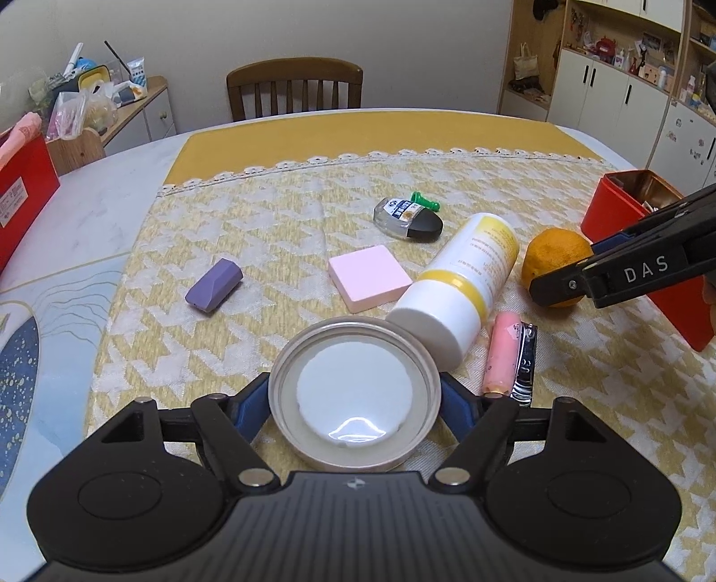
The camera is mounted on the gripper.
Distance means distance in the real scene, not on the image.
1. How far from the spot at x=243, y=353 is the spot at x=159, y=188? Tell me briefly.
I'd say 26.3 cm.
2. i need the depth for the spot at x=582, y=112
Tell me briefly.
Maybe 172.0 cm.
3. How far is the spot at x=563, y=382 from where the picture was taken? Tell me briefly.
Maybe 16.7 cm.
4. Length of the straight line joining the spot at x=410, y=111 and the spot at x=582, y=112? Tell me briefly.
Around 224.2 cm, point to point.
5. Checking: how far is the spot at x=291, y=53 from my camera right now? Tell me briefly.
It's roughly 87.1 cm from the lens.
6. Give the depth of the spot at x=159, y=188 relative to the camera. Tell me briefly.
That's 32.1 cm.
